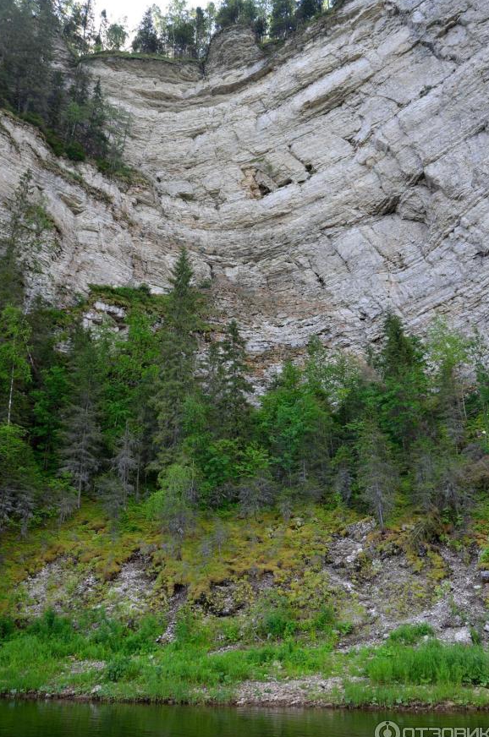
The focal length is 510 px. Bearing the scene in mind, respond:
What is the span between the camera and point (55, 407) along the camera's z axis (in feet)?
89.5

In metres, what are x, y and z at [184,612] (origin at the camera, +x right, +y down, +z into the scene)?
(-2.02, 8.17, 17.15)

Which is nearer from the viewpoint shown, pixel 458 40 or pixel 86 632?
pixel 86 632

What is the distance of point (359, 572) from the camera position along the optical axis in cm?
1856

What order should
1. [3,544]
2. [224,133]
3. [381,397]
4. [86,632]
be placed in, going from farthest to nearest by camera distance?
[224,133] > [381,397] > [3,544] > [86,632]

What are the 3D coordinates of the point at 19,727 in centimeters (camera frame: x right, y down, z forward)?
(-445, 709, 1012)

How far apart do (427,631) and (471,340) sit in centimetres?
2103

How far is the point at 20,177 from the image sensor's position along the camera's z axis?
119 ft

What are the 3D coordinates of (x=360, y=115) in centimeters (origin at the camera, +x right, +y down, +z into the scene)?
(1026, -2235, 4548)

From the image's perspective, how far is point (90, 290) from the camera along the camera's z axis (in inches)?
1444

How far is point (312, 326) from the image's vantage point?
38752 millimetres

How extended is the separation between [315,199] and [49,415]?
2903cm

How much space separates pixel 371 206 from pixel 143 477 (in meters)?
28.0

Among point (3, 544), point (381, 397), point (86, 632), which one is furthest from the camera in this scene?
point (381, 397)

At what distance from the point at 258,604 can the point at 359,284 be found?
26997mm

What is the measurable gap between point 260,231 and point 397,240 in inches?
479

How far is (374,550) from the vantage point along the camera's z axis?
764 inches

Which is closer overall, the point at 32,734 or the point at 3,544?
the point at 32,734

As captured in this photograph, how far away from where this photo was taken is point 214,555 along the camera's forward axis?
19.9 m

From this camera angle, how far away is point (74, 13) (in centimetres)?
7184

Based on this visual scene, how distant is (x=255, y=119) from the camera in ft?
169

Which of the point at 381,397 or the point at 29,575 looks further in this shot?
the point at 381,397

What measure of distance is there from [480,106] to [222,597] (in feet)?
126
